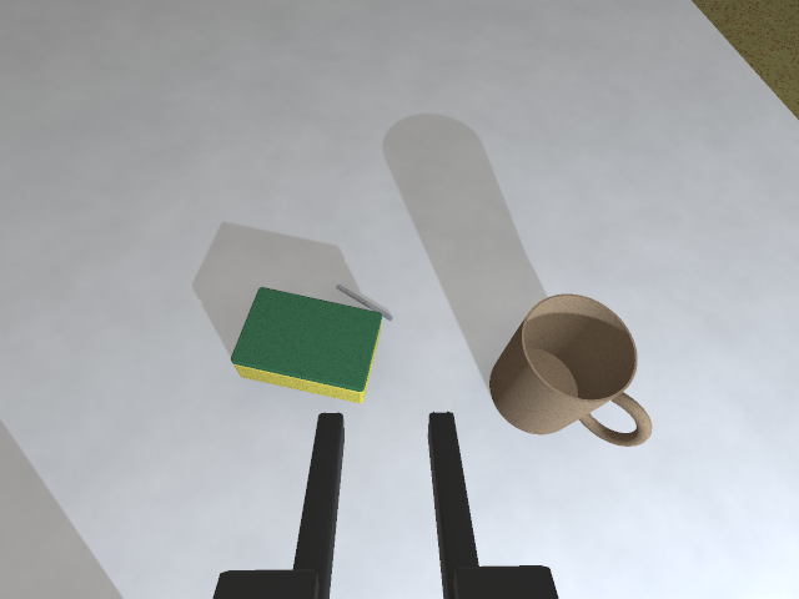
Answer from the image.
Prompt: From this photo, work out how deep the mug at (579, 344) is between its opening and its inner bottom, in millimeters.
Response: about 95 mm

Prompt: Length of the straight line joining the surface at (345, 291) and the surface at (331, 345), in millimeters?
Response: about 77 mm

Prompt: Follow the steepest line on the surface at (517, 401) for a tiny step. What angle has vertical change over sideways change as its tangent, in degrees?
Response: about 89°

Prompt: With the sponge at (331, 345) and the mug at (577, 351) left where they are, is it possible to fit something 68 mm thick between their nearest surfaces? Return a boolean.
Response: true

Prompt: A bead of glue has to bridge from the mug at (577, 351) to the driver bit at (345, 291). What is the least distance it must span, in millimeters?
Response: about 100 mm

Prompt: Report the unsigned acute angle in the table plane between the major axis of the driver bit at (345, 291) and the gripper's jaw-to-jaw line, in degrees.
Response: about 33°

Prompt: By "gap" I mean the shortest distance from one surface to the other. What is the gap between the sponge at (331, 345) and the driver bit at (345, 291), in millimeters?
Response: about 14 mm

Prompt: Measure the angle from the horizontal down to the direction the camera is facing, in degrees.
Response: about 61°

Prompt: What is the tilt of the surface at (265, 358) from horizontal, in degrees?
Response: about 0°

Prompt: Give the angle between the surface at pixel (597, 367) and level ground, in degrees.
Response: about 89°

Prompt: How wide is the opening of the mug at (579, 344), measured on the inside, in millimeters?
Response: about 78 mm

